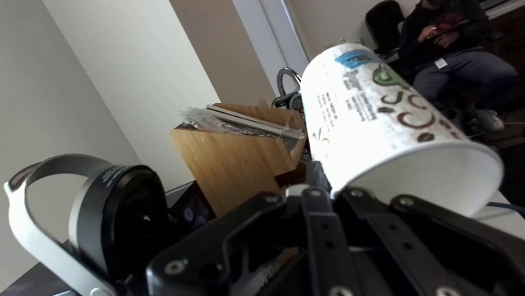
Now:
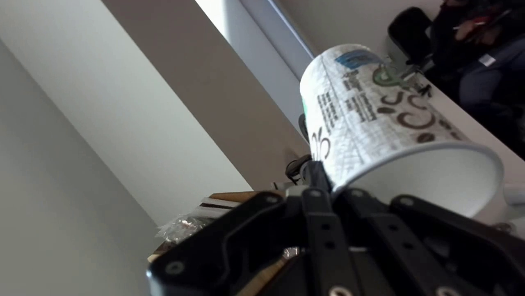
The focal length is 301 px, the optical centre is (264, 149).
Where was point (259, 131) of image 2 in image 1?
[241, 75]
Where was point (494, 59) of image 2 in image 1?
[446, 63]
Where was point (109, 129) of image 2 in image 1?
[97, 37]
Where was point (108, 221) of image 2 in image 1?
[84, 127]
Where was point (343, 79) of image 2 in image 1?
moved
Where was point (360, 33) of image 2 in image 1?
[341, 13]
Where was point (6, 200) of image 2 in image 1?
out of view
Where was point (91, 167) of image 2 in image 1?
[71, 72]
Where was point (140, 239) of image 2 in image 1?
[112, 151]
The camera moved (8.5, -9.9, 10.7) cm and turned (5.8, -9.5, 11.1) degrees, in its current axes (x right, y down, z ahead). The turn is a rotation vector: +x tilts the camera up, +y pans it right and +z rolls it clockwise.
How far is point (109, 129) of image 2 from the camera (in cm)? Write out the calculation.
In image 1: (97, 37)
Lens distortion: small
Corrected for the turn = (97, 37) rotated by (-5.8, 9.5, -11.1) degrees = (147, 103)
Parallax in x = 147 - 109 = 38 px
Pixels from centre = 147 - 264 = -117 px
Depth = (focal length * move right - pixels from centre * move ahead) / parallax = (301 * 8.5 - (-117) * 10.7) / 38 = (2558.5 - (-1251.9)) / 38 = 3810.4 / 38 = 100.3 cm
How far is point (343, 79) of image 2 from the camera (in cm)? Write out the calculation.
In image 1: it moved, so can't triangulate
Depth: about 17.4 cm
